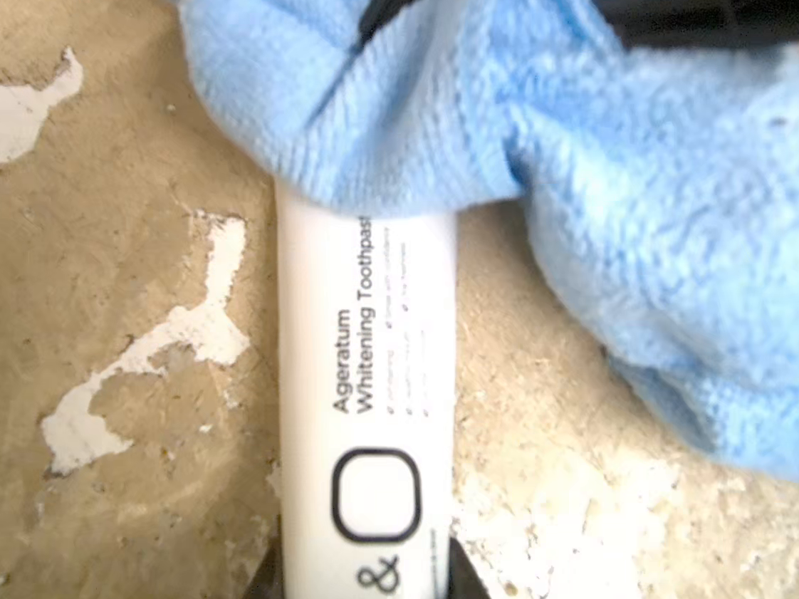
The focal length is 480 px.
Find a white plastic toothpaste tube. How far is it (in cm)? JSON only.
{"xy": [368, 275], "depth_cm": 8.7}
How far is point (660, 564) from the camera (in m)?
0.106
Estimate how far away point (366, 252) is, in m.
0.088
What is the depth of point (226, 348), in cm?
10.8
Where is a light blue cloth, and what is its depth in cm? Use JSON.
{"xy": [767, 245], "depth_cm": 7.2}
